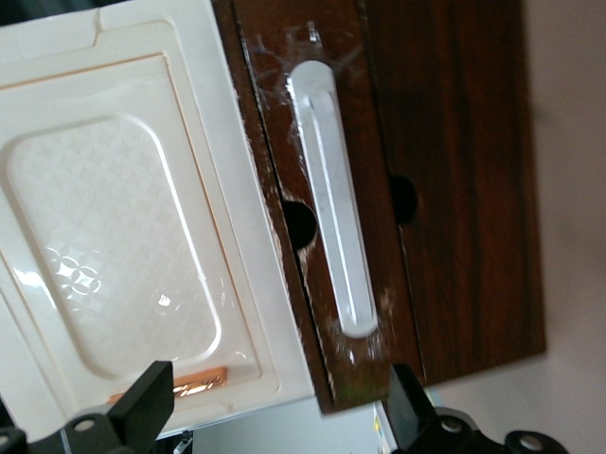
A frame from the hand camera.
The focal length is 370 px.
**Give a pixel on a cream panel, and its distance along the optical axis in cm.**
(122, 218), 27.5 cm

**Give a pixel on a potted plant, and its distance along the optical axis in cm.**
Potted plant not visible

